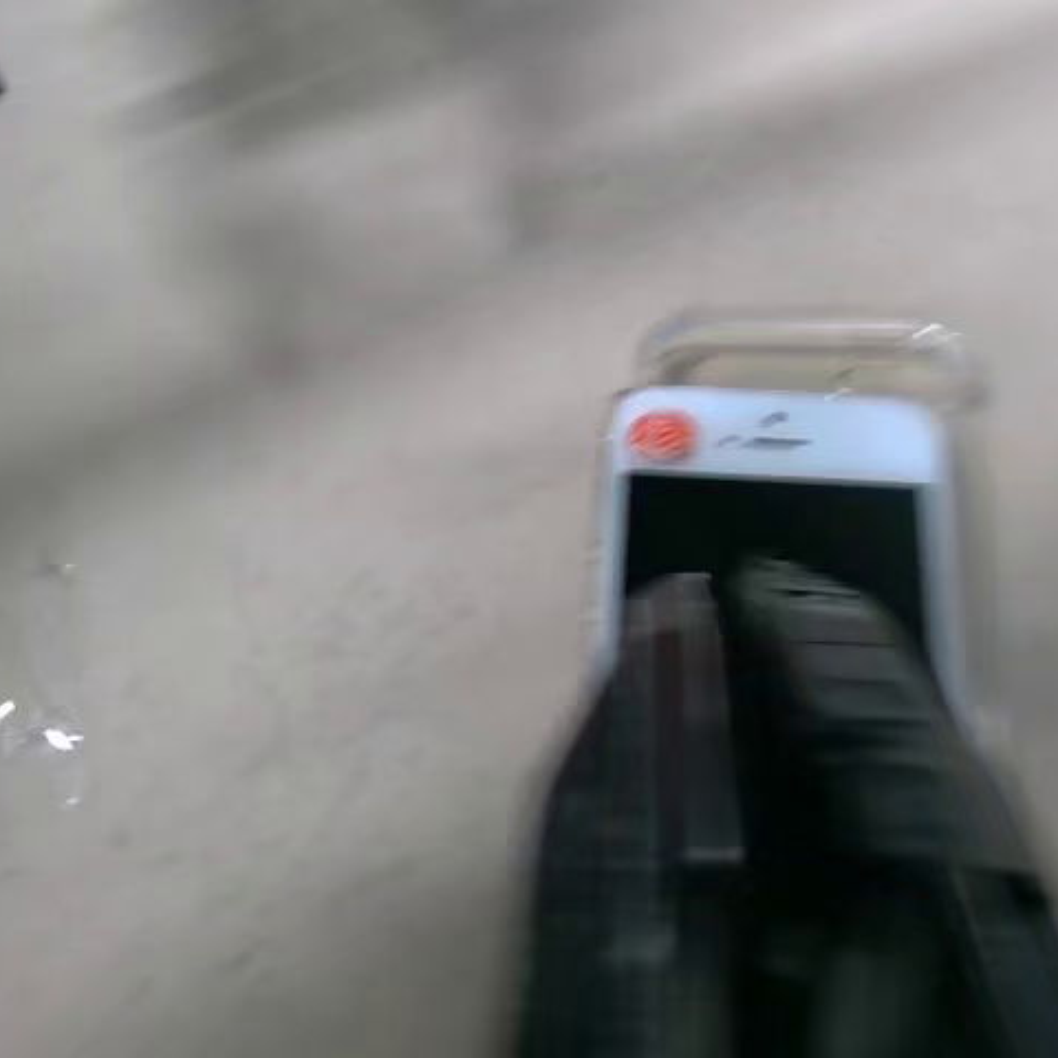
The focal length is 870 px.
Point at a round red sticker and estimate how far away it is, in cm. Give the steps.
Location: (660, 435)
Edges: (629, 435), (695, 435)
Apparent size = 695 − 629 = 66 px
Actual size ≈ 1.0 cm
Depth = focal length × actual size / apparent size = 870 × 1.0 / 66 = 13.2 cm
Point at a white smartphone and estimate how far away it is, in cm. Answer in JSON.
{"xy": [827, 483], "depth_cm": 13.1}
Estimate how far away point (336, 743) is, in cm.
13.7
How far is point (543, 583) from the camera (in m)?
0.146
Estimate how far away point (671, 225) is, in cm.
17.1
